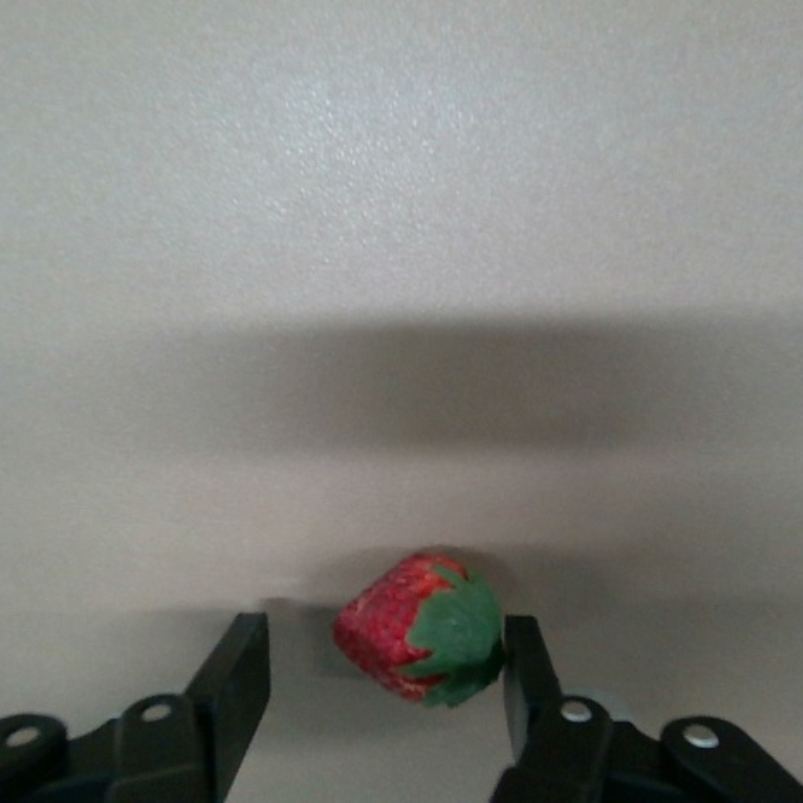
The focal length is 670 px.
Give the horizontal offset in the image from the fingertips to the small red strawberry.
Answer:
9 millimeters right
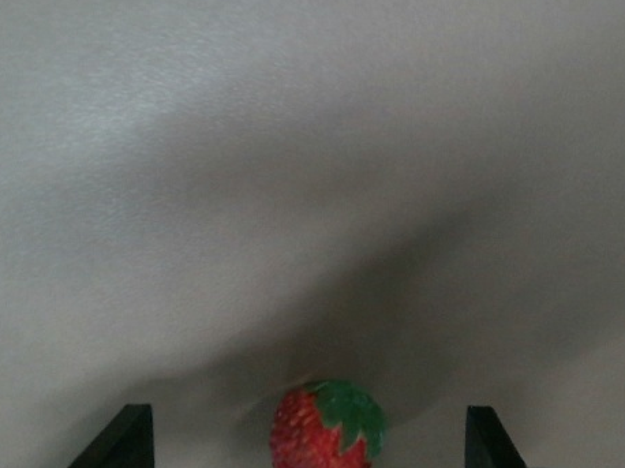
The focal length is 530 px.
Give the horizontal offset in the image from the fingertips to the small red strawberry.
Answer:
6 millimeters right
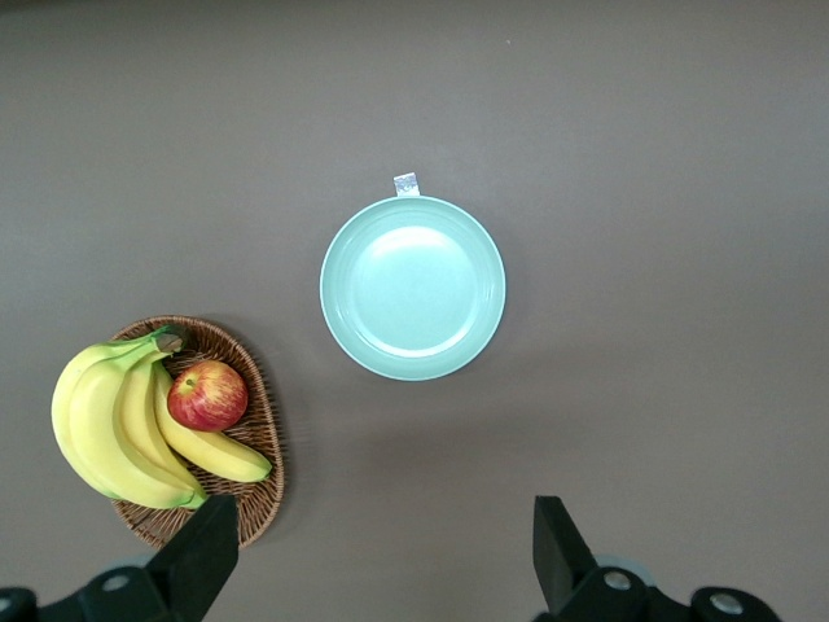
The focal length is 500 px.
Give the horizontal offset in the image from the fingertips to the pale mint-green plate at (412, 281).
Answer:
3 millimeters right
